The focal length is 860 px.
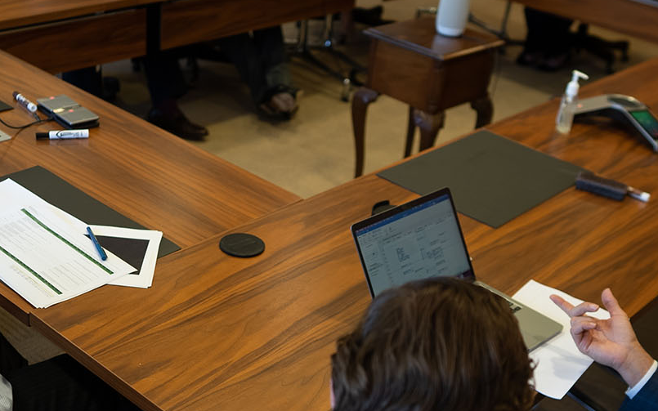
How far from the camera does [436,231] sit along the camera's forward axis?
5.52ft

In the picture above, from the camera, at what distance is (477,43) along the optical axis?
351 centimetres

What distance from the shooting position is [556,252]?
77.3 inches

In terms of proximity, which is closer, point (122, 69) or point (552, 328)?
point (552, 328)

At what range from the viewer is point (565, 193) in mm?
2263

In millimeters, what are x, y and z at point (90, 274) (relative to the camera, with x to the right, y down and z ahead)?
(-474, 137, 1698)

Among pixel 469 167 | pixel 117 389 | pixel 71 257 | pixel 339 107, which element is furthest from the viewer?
pixel 339 107

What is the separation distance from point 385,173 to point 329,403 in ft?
3.10

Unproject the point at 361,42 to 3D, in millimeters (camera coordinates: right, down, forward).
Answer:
(212, -1058, 5671)

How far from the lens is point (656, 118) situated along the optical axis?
2.79m

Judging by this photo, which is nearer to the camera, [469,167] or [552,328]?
[552,328]

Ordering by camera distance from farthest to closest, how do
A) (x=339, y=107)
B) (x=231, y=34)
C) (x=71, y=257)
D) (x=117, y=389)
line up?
(x=339, y=107), (x=231, y=34), (x=71, y=257), (x=117, y=389)

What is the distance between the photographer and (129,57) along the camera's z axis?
3.41 m

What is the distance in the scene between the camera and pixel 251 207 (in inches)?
81.1

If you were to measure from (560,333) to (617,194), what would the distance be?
0.69 metres

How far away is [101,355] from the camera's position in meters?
1.48

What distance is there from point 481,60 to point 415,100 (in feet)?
1.13

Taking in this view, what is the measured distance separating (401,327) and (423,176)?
4.53 ft

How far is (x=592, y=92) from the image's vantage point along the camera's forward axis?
9.92ft

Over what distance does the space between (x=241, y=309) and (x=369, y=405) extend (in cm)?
78

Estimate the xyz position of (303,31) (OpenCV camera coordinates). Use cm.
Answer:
(-15, -104, 525)

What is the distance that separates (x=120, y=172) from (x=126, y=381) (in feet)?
2.69
